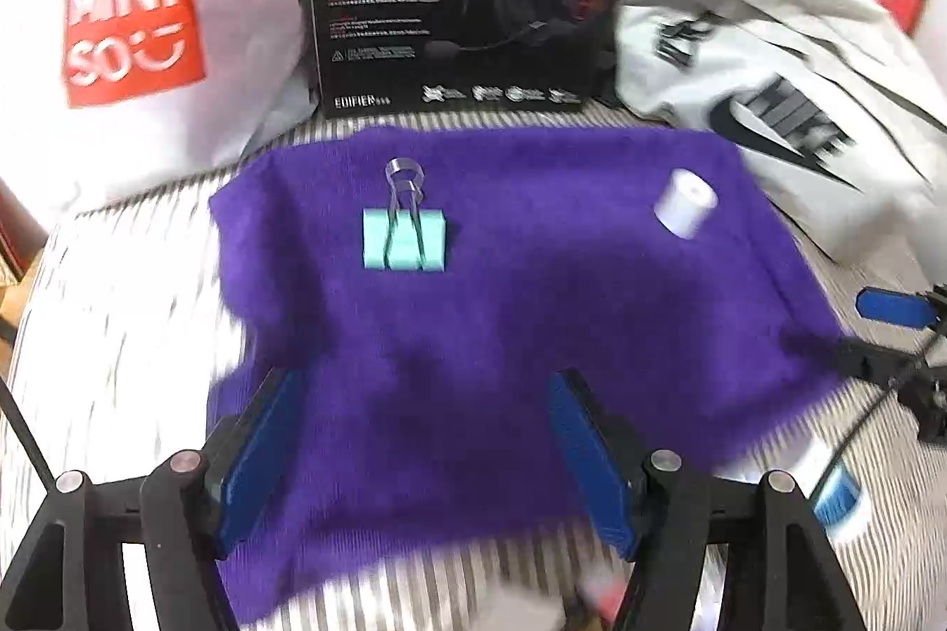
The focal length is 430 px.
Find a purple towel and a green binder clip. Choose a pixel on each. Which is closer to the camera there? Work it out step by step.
Purple towel: pixel (426, 442), depth ≈ 17.4 cm
Green binder clip: pixel (398, 238), depth ≈ 22.0 cm
Comparison: 17.4 < 22.0
Answer: purple towel
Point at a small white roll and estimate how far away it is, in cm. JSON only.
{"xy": [687, 200], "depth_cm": 23.2}
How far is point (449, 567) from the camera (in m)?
0.147
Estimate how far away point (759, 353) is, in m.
0.199
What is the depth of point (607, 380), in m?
0.193
